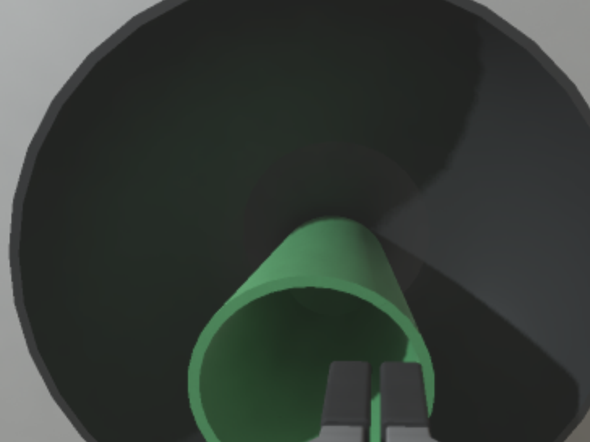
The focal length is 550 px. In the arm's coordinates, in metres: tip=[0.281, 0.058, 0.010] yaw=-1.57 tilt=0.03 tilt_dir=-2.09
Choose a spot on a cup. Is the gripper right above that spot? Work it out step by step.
Cup: pixel (299, 340)
Where the gripper would land: (372, 250)
Error right in the picture: about -0.028 m
Error up in the picture: about -0.033 m
Picture right, in the arm's axes = (cos(yaw), sin(yaw)) = (cos(-1.57), sin(-1.57)) = (0.001, -1.000)
Picture up, in the arm's axes = (-sin(yaw), cos(yaw)) = (1.000, 0.001)
Move = error right * picture right + error up * picture up = -0.028 * (0.001, -1.000) + (-0.033) * (1.000, 0.001) = (-0.033, 0.028) m
Goal = tip + move = (0.281, 0.058) + (-0.033, 0.028) = (0.248, 0.086) m
Distance to move = sqrt((-0.033)^2 + 0.028^2) = 0.043 m
Lined up (within 0.02 m)? 0.043 >= 0.02, so no
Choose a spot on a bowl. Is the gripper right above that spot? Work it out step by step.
Bowl: pixel (290, 144)
Where the gripper would land: (372, 250)
Error right in the picture: about -0.032 m
Error up in the picture: about 0.039 m
Picture right, in the arm's axes = (cos(yaw), sin(yaw)) = (cos(-1.57), sin(-1.57)) = (0.001, -1.000)
Picture up, in the arm's axes = (-sin(yaw), cos(yaw)) = (1.000, 0.001)
Move = error right * picture right + error up * picture up = -0.032 * (0.001, -1.000) + 0.039 * (1.000, 0.001) = (0.039, 0.032) m
Goal = tip + move = (0.281, 0.058) + (0.039, 0.032) = (0.320, 0.090) m
Distance to move = sqrt(0.039^2 + 0.032^2) = 0.050 m
Lined up (within 0.02 m)? 0.050 >= 0.02, so no
